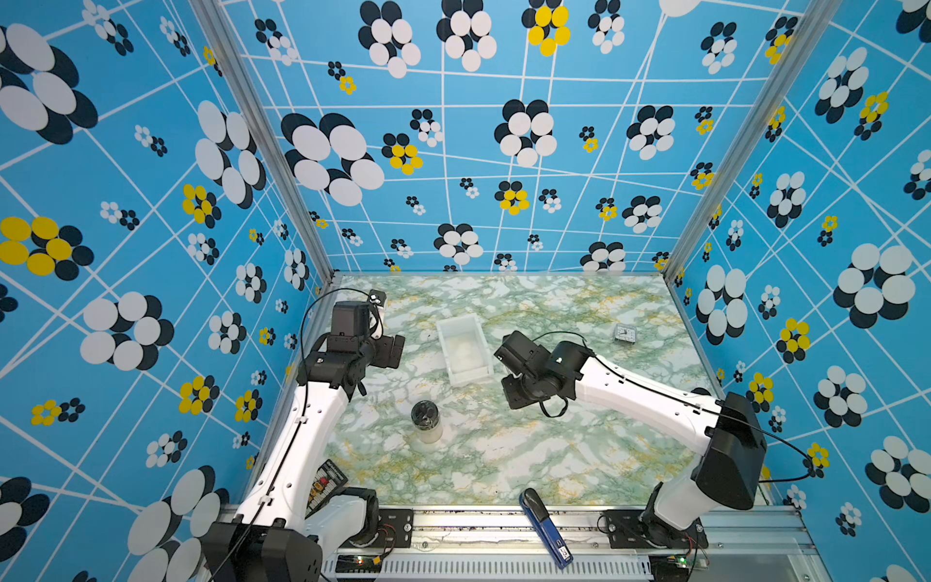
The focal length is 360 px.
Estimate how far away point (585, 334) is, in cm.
106.9
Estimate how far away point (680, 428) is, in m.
0.457
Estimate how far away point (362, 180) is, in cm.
100.6
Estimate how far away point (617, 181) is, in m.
1.004
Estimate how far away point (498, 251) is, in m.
1.210
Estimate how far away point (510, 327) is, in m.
1.087
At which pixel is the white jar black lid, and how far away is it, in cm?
(425, 415), 79.7 cm
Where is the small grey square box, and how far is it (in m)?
(627, 333), 1.041 m
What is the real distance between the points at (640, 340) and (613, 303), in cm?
15.2
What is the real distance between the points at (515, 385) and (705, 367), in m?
0.675
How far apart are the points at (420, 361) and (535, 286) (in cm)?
45.9
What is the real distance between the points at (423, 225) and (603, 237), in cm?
58.0
